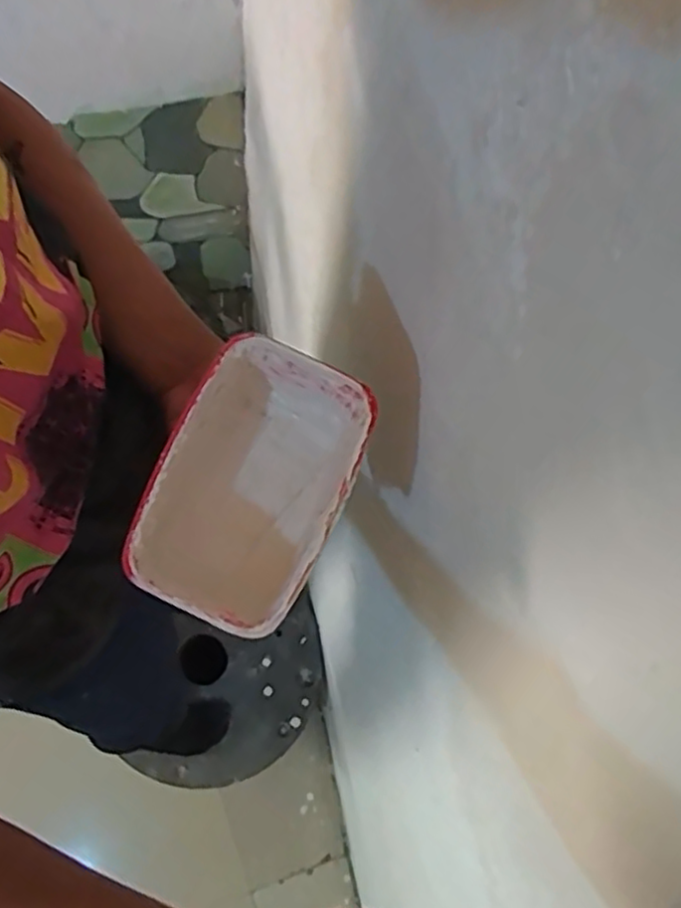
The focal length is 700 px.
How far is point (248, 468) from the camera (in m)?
0.375
